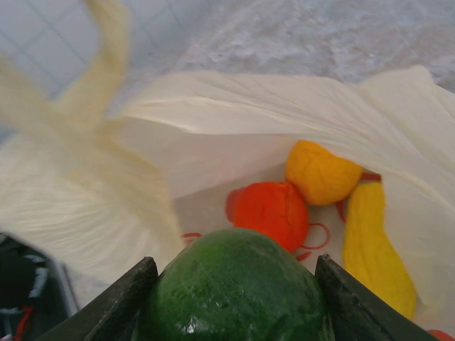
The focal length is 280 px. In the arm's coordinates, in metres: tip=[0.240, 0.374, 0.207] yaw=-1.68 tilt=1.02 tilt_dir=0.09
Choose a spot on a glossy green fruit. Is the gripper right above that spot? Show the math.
Glossy green fruit: at (234, 287)
Spot straight below the gripper: (236, 272)
Error right in the image ≈ 0.007 m
Error up in the image ≈ -0.008 m
Image right, in the arm's axes = (cos(yaw), sin(yaw)) = (cos(-1.68), sin(-1.68)) = (-0.109, -0.994)
Image up, in the arm's axes = (-sin(yaw), cos(yaw)) = (0.994, -0.109)
Move = error right * image right + error up * image up = 0.007 * (-0.109, -0.994) + (-0.008) * (0.994, -0.109) = (-0.009, -0.006) m
New position = tip + move = (0.240, 0.374) + (-0.009, -0.006) = (0.231, 0.368) m
Length of the move = sqrt((-0.009)^2 + (-0.006)^2) = 0.011 m
Lined up (within 0.02 m)? 0.011 < 0.02, so yes
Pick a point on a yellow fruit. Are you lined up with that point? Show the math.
Yellow fruit: at (324, 177)
Spot straight below the gripper: (236, 272)
Error right in the image ≈ 0.039 m
Error up in the image ≈ 0.102 m
Image right, in the arm's axes = (cos(yaw), sin(yaw)) = (cos(-1.68), sin(-1.68)) = (-0.109, -0.994)
Image up, in the arm's axes = (-sin(yaw), cos(yaw)) = (0.994, -0.109)
Move = error right * image right + error up * image up = 0.039 * (-0.109, -0.994) + 0.102 * (0.994, -0.109) = (0.097, -0.050) m
New position = tip + move = (0.240, 0.374) + (0.097, -0.050) = (0.337, 0.324) m
Length of the move = sqrt(0.097^2 + (-0.050)^2) = 0.109 m
Lined up (within 0.02 m)? 0.109 >= 0.02, so no
